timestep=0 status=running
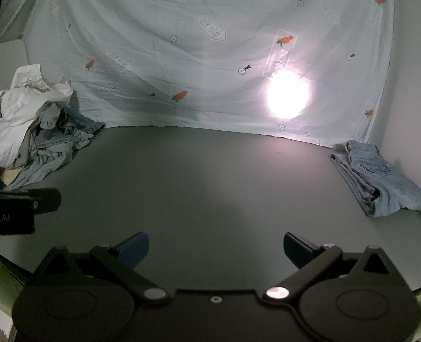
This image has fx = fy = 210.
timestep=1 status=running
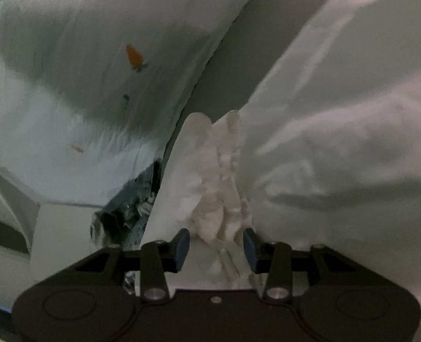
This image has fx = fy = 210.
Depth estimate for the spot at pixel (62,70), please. 40.0cm
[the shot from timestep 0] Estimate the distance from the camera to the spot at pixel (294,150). 76.3cm
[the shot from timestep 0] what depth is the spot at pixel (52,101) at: 60.6cm
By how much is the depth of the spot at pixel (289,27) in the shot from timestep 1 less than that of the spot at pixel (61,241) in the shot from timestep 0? 20.6cm
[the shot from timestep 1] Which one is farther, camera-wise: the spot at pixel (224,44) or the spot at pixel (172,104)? the spot at pixel (172,104)
